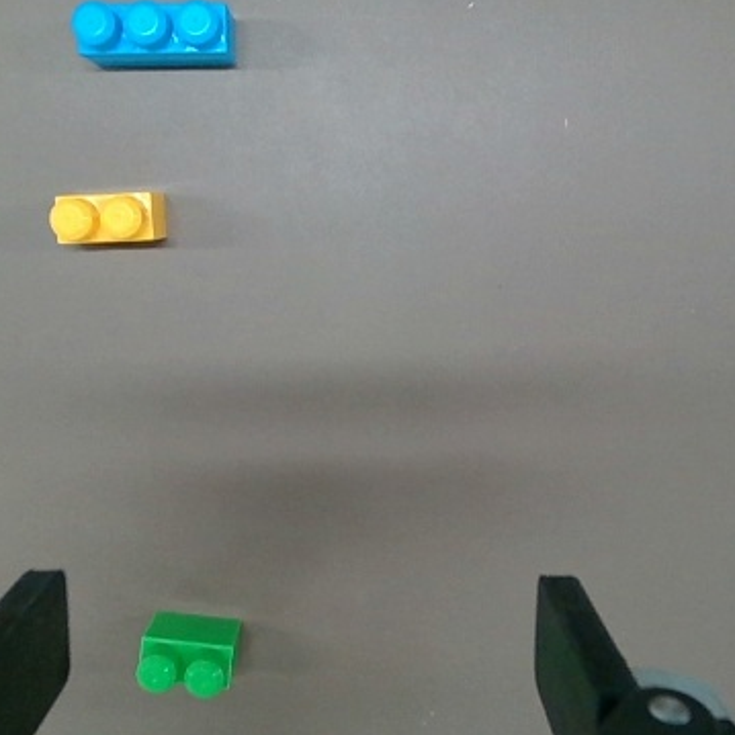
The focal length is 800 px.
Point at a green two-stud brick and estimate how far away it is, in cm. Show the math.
Pixel: (189, 650)
Endpoints: (142, 650), (233, 660)
Span in pixels = sqrt((233 - 142)^2 + (660 - 650)^2) = 92 px
Real span: about 6.2 cm
Distance = focal length * real span / span in pixels = 800 * 6.2 / 92 = 53.9 cm
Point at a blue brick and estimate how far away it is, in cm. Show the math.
Pixel: (119, 35)
Endpoints: (74, 33), (232, 33)
Span in pixels = 232 - 74 = 158 px
Real span: about 9.6 cm
Distance = focal length * real span / span in pixels = 800 * 9.6 / 158 = 48.6 cm
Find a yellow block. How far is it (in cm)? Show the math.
Pixel: (84, 220)
Endpoints: (50, 221), (164, 216)
Span in pixels = sqrt((164 - 50)^2 + (221 - 216)^2) = 114 px
Real span: about 7.0 cm
Distance = focal length * real span / span in pixels = 800 * 7.0 / 114 = 49.1 cm
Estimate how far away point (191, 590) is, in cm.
56.7
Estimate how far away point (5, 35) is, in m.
0.53
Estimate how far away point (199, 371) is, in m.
0.55
